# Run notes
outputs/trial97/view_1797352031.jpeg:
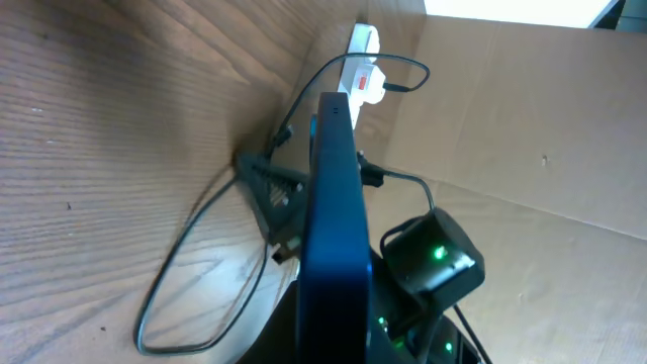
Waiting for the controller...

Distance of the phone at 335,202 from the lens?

3.0 inches

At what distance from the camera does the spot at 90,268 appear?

8.4 inches

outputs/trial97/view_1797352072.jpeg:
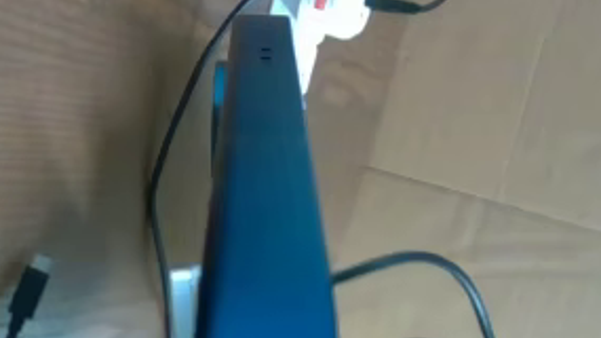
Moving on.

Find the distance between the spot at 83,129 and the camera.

12.8 inches

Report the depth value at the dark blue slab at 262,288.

2.8 inches

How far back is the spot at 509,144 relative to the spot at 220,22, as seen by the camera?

16.8 inches

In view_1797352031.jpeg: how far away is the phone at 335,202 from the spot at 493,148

32.4 inches

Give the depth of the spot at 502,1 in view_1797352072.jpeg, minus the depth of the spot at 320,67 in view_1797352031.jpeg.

17.7 inches

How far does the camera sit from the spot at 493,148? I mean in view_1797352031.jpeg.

31.2 inches

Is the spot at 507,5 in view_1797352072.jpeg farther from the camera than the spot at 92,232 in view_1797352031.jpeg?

yes

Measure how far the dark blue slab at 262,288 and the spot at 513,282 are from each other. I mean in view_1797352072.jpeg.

32.5 inches

